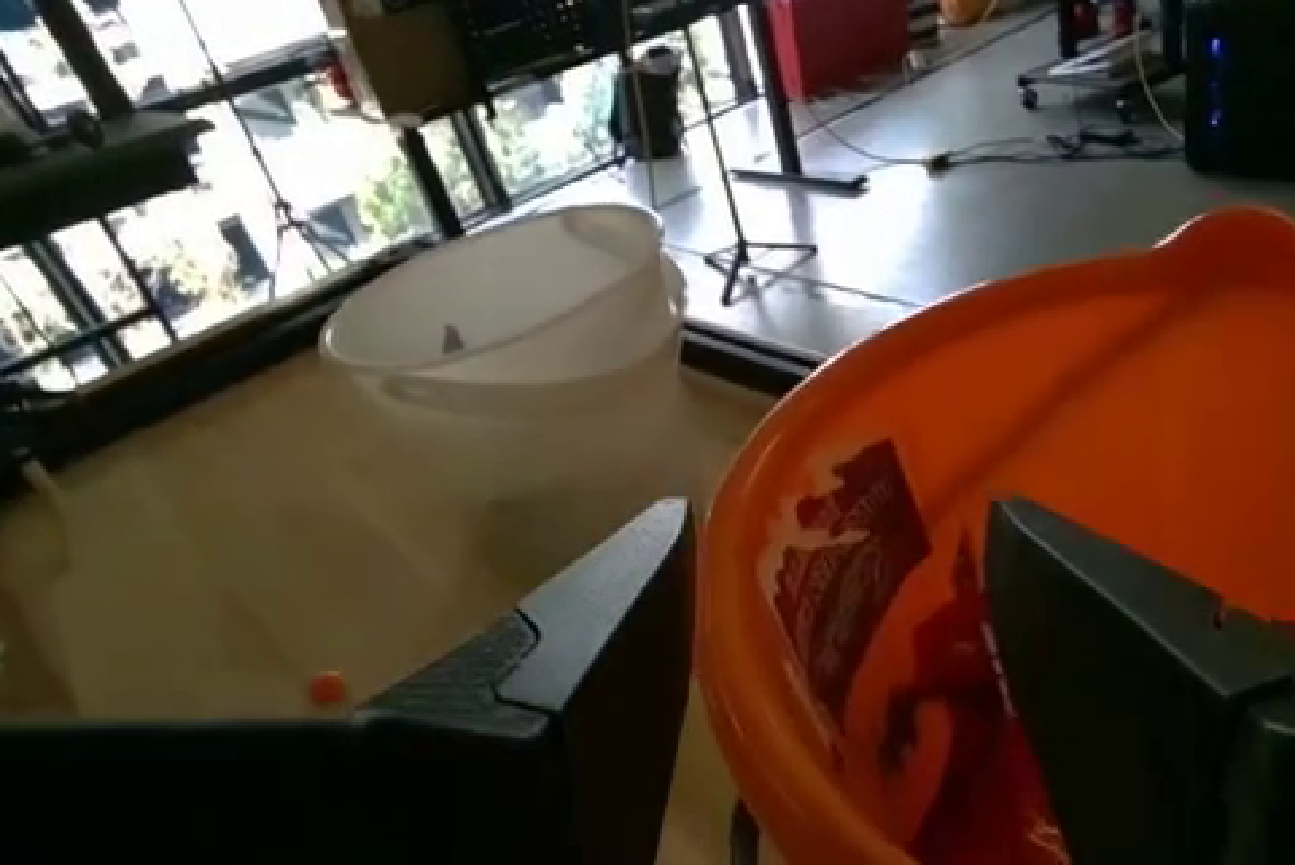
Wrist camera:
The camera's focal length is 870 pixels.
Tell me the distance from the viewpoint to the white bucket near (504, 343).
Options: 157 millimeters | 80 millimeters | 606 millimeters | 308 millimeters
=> 308 millimeters
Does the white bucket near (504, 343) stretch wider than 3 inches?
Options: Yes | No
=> Yes
